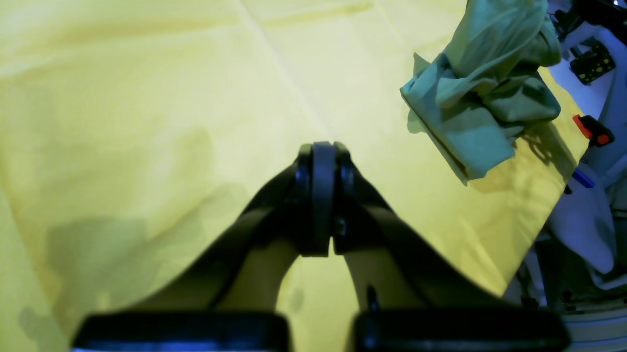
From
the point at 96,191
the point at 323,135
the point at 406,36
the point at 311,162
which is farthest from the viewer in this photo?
the point at 406,36

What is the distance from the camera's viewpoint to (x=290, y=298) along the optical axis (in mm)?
200

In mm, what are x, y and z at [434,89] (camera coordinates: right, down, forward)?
(140, -108, 320)

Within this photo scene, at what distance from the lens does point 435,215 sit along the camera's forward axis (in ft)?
0.939

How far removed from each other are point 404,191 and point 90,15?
0.322 metres

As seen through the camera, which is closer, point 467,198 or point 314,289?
point 314,289

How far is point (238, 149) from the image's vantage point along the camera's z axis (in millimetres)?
224

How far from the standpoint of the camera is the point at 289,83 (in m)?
0.269

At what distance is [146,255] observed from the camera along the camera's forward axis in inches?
6.91

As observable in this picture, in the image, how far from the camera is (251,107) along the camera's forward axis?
0.243 meters

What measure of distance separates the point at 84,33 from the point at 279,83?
6.30 inches

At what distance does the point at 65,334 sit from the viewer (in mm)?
149

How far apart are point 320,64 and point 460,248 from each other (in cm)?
25.2

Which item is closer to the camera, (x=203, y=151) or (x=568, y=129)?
(x=203, y=151)

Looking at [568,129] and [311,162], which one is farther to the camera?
[568,129]

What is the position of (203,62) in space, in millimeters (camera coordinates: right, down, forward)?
(-105, -105, 239)

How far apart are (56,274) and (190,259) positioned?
2.90 inches

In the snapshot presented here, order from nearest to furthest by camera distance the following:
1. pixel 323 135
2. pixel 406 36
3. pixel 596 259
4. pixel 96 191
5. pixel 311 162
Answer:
pixel 311 162
pixel 96 191
pixel 323 135
pixel 406 36
pixel 596 259

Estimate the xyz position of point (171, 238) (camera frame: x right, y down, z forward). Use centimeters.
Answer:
(-10.2, 4.1, 18.4)

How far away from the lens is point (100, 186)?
0.586 ft

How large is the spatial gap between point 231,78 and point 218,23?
66 millimetres

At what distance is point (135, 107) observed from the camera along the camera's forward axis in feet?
0.670

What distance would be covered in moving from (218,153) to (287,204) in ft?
0.495
